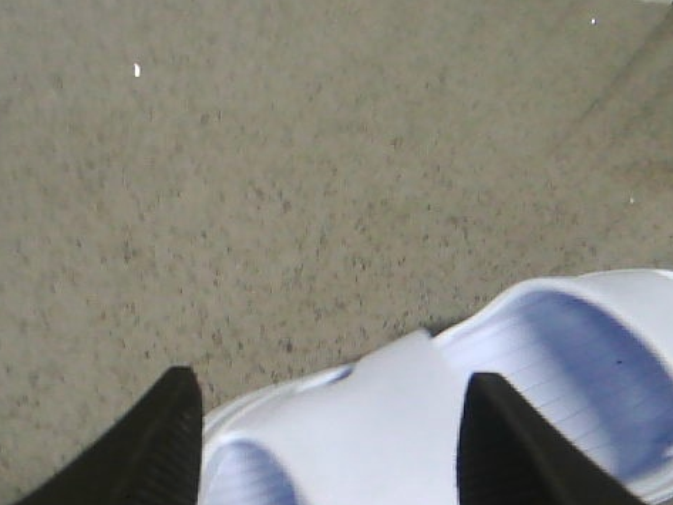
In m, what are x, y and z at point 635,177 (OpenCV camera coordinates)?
(0.229, -0.058, 0.538)

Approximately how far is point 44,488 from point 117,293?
229mm

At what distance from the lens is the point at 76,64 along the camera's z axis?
0.37 meters

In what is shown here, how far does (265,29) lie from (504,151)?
0.601 ft

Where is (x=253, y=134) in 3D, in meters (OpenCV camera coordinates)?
(-0.046, -0.066, 0.390)

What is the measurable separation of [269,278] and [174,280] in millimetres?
46

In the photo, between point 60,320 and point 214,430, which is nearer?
point 214,430

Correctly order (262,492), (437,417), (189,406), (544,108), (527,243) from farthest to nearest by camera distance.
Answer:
(544,108), (527,243), (437,417), (262,492), (189,406)

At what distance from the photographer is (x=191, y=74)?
0.40 m

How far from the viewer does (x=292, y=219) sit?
1.194ft

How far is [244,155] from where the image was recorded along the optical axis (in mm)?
377

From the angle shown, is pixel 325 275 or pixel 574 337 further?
pixel 325 275

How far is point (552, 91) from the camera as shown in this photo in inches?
22.23

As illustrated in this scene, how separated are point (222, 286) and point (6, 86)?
145 mm

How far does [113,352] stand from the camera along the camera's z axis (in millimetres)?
282

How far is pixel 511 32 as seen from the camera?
1.962ft

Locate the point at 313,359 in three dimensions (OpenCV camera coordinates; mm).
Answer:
(-10, 48, 320)

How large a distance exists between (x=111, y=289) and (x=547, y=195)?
300 mm

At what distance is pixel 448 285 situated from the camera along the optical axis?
38.4 cm

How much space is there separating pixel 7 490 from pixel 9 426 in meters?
0.02

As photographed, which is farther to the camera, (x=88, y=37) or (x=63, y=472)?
(x=88, y=37)

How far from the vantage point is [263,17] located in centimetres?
46.0

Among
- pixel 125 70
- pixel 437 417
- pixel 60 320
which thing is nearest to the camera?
pixel 437 417
